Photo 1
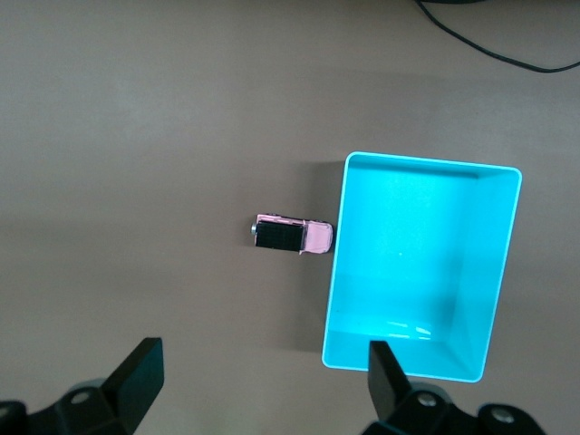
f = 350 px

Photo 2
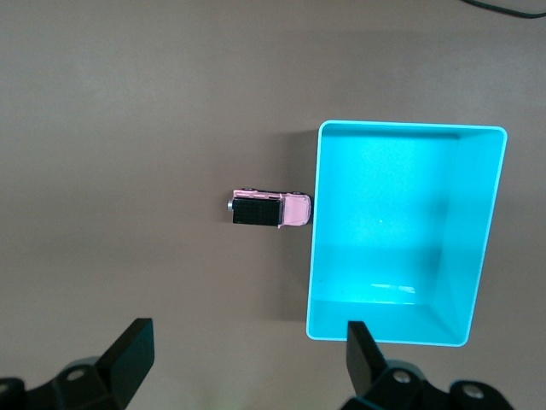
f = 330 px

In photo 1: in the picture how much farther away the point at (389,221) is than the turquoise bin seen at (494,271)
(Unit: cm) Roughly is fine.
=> 7
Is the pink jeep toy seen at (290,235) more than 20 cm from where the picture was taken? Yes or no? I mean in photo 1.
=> Yes
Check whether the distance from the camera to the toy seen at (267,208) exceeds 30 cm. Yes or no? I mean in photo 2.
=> Yes
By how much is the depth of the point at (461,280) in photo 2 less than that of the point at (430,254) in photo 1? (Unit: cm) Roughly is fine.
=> 9
